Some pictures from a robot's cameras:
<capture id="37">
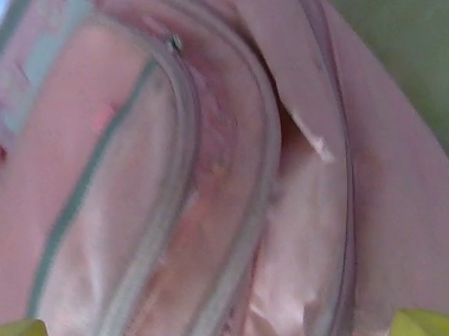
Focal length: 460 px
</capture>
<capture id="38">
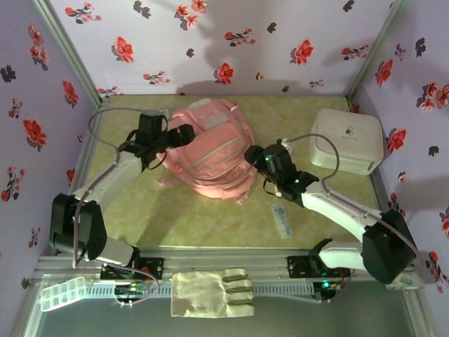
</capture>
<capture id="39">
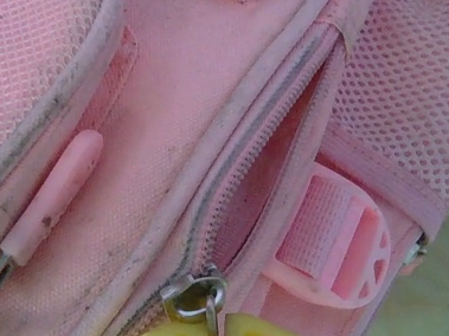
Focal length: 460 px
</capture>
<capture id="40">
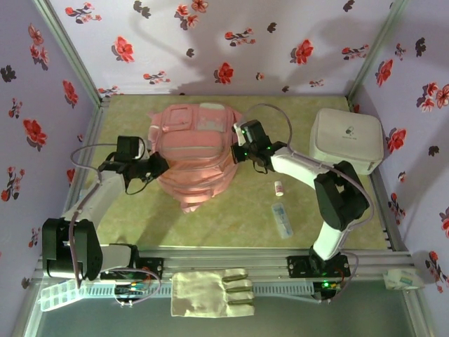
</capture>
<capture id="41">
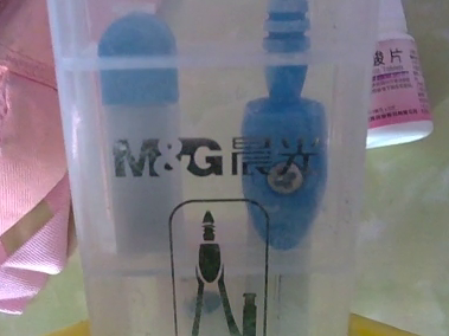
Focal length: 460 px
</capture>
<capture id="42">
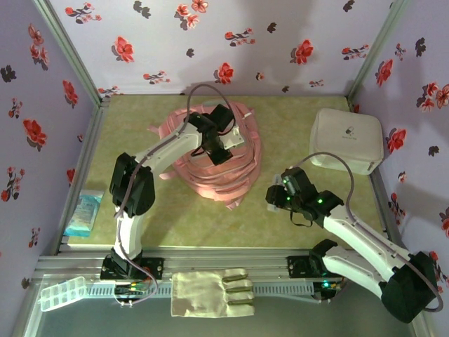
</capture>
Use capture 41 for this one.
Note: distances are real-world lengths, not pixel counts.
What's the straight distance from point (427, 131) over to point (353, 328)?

8.2 centimetres.

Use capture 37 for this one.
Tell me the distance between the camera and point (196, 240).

18.9 centimetres.

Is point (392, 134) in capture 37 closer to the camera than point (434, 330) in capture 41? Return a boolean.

False

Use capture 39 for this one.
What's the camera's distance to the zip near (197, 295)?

9.1 centimetres.

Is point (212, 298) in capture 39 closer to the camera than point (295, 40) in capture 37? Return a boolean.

True

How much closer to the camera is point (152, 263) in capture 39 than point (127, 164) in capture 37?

9.7 centimetres.

